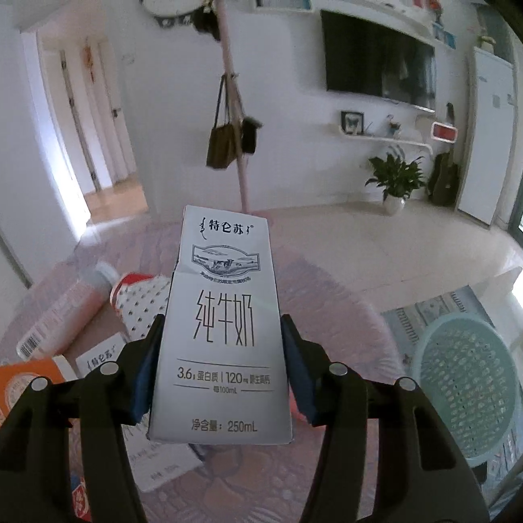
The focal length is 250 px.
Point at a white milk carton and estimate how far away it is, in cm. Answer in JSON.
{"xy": [221, 321], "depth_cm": 10.5}
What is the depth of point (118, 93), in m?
1.229
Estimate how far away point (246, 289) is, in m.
0.119
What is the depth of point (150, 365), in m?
0.085
